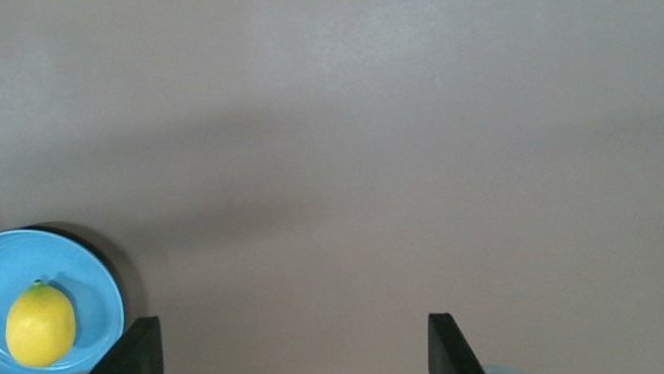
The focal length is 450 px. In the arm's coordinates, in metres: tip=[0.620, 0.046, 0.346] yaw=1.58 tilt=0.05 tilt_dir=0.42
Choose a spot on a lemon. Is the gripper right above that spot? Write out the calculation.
Lemon: at (40, 324)
Spot straight below the gripper: (306, 158)
Gap right in the picture ≈ -0.277 m
Gap up in the picture ≈ -0.159 m
Picture right, in the arm's axes = (cos(yaw), sin(yaw)) = (cos(1.58), sin(1.58)) = (-0.009, 1.000)
Picture up, in the arm's axes = (-sin(yaw), cos(yaw)) = (-1.000, -0.009)
Move = gap right · picture right + gap up · picture up = -0.277 · (-0.009, 1.000) + (-0.159) · (-1.000, -0.009) = (0.161, -0.276) m
Target = tip + move = (0.620, 0.046) + (0.161, -0.276) = (0.781, -0.230) m
Distance to move = √(0.161² + (-0.276)²) = 0.320 m
Lined up (within 0.02 m)? 0.320 ≥ 0.02, so no
